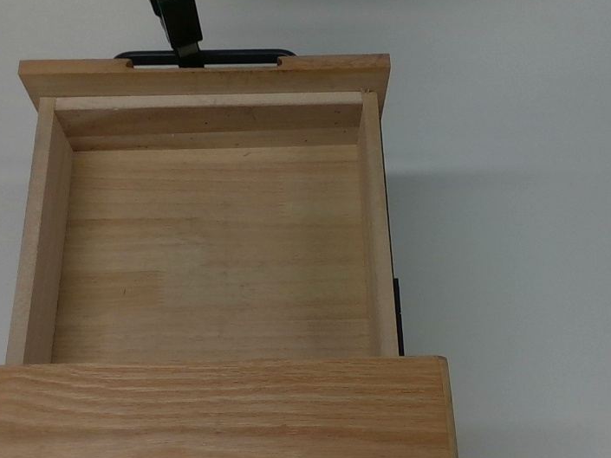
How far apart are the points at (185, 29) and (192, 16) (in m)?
0.022
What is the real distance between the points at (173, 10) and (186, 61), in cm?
7.2
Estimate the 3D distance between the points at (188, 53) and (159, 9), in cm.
4.4
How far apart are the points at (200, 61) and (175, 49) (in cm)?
2.5
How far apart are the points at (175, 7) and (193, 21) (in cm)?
2.4
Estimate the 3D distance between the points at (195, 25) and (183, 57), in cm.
4.4
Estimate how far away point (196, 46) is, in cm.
66.7
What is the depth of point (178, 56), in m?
0.668
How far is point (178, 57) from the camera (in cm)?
66.8
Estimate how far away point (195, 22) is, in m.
0.621
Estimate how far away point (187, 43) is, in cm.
65.6
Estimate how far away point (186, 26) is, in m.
0.633
